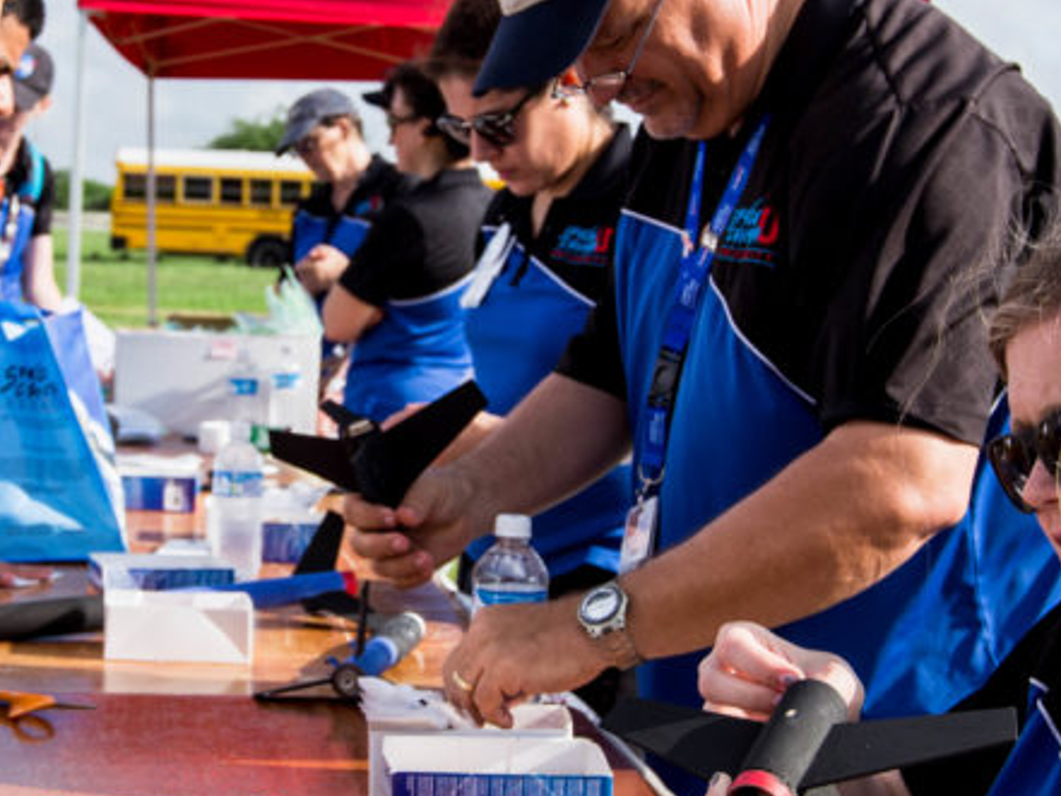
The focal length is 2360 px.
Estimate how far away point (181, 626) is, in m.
2.35
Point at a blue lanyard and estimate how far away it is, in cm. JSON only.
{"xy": [686, 306], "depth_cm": 218.6}
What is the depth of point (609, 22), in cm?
199.7
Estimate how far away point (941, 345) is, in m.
1.81
